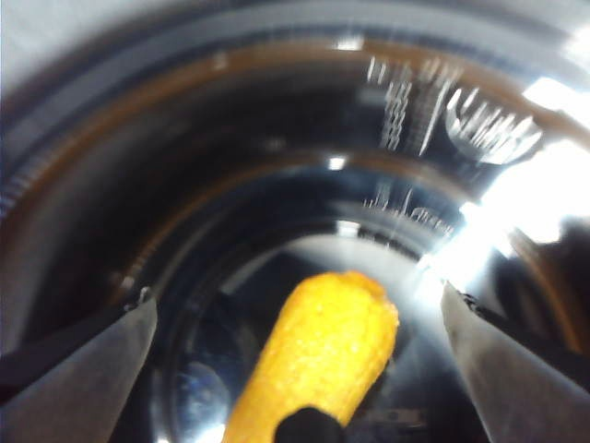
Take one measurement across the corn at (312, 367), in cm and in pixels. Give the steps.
True size ~ 3.8 cm
Edge pixels: (266, 345), (365, 393)
Size in the image = sqrt((365 - 266)**2 + (393 - 345)**2) = 110 px
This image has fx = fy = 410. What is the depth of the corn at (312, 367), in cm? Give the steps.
Distance from the camera = focal length * true size / size in the image = 410 * 3.8 / 110 = 14.2 cm
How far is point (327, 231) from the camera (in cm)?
19.4
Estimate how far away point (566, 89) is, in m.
0.122
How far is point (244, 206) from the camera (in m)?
0.183
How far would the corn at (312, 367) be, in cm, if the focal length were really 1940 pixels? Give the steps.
Distance from the camera = focal length * true size / size in the image = 1940 * 3.8 / 110 = 67.0 cm
